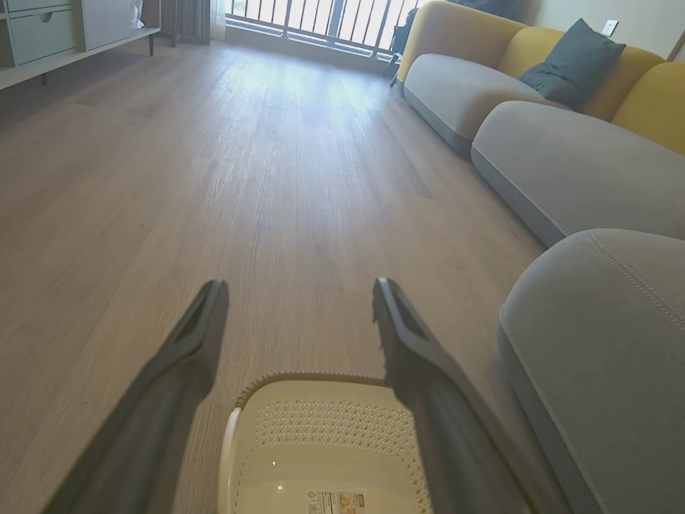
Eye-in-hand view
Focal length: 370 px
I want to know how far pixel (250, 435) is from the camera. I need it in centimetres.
It's 47.5 centimetres away.

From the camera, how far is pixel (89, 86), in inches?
Somewhere near 61.0 inches.

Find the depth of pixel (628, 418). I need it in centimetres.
The depth is 48.0 centimetres.

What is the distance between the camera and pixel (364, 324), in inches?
Pixel (364, 324) sits about 32.0 inches away.

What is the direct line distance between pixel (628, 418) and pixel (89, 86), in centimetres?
They're about 207.6 centimetres apart.

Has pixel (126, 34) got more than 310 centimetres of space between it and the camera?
No.

